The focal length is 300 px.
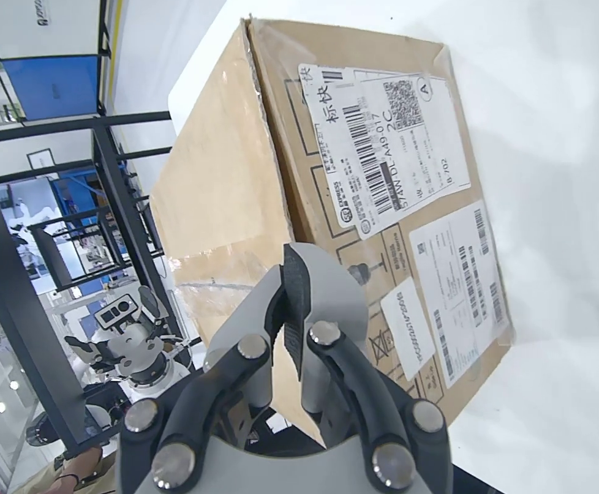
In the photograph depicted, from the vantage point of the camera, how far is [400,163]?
16.5cm

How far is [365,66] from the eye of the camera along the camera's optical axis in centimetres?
15.4

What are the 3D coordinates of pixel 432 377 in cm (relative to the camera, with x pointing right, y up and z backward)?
(7.4, -7.5, -16.6)

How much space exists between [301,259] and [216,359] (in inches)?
1.54

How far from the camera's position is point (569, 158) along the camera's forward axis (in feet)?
0.557

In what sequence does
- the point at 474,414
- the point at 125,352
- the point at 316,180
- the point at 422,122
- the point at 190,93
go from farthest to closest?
the point at 190,93 → the point at 125,352 → the point at 474,414 → the point at 422,122 → the point at 316,180

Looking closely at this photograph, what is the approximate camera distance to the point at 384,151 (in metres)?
0.158

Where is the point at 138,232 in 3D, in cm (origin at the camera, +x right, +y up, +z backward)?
(-43.2, 2.9, -78.0)

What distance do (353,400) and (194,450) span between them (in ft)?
0.116

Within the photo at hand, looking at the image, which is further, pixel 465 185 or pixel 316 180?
pixel 465 185

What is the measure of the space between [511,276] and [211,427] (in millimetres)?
236

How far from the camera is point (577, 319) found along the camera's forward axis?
19.2 centimetres

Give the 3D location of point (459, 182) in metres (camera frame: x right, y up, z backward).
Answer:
(0.107, 0.042, -0.198)

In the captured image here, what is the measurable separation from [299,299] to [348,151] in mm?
80

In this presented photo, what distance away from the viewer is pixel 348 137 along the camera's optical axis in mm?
144

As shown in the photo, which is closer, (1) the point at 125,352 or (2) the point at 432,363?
(2) the point at 432,363

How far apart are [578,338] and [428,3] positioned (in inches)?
10.12

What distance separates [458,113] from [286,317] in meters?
0.191

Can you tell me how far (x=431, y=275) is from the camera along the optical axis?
0.567 ft

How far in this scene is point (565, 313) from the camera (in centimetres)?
19.7

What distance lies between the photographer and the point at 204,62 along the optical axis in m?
0.489

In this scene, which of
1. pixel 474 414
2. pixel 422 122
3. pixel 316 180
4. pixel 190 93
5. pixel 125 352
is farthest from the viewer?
pixel 190 93
